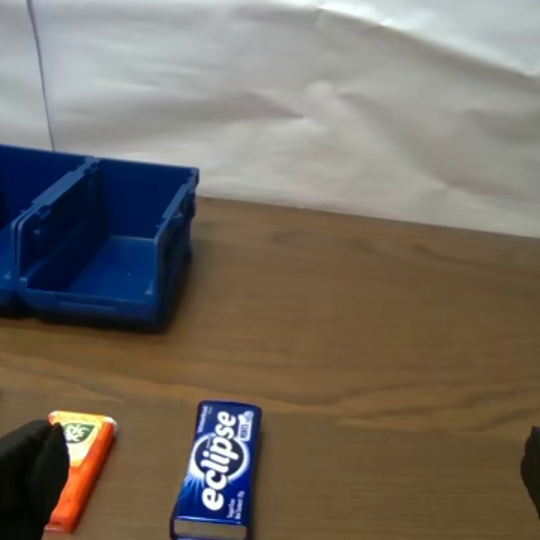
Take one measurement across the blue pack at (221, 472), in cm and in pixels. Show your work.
True size ≈ 3.4 cm
Edge pixels: (188, 469), (252, 475)
Apparent size = √((252 − 188)² + (475 − 469)²) = 64 px
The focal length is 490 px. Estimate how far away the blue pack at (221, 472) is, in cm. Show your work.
Depth = focal length × true size ÷ apparent size = 490 × 3.4 ÷ 64 = 26.0 cm
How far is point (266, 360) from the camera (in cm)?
37.2
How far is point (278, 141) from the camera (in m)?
0.584
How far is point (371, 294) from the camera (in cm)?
47.2
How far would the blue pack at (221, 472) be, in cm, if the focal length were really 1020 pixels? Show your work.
Depth = focal length × true size ÷ apparent size = 1020 × 3.4 ÷ 64 = 54.2 cm
